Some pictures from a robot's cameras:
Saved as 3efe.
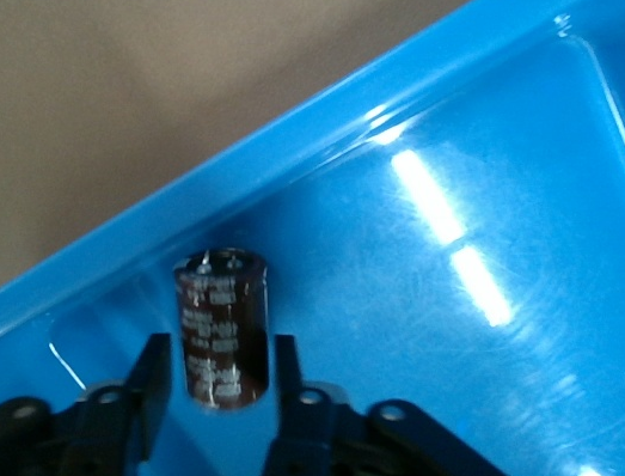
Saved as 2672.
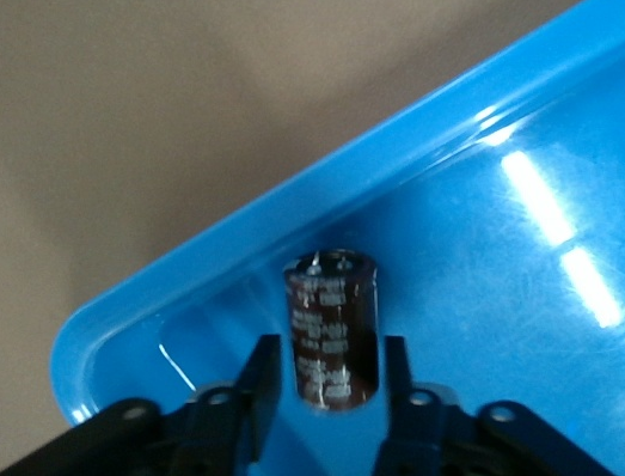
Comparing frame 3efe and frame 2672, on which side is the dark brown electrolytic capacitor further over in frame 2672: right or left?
Right
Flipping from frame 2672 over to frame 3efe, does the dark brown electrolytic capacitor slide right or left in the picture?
Left
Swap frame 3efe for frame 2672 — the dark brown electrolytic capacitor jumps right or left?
Right
